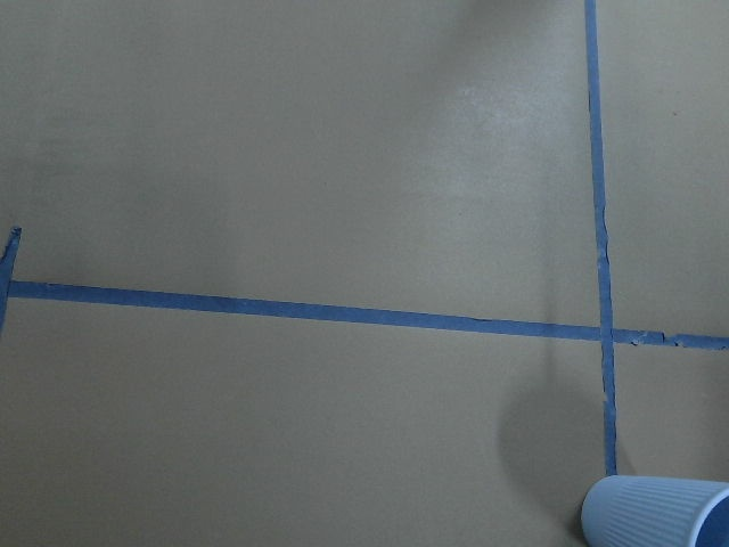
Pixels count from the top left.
distance from camera to pixel [37, 128]? -> 0.338 m.
I'd like the distance from the camera to pixel [368, 56]. -> 0.392 m.
how far pixel [677, 74] from pixel [75, 343] -> 0.500 m.
From the viewpoint of this shot, is pixel [565, 517] under 0.2 m away? -> Nope.
In terms of depth, which comes first from the camera: pixel [497, 396] or pixel [677, 74]? -> Pixel [497, 396].
How far is pixel [75, 343] from me, looking through this camera? -> 0.319 m.
how far is it pixel [565, 517] to pixel [37, 128] -> 0.430 m.
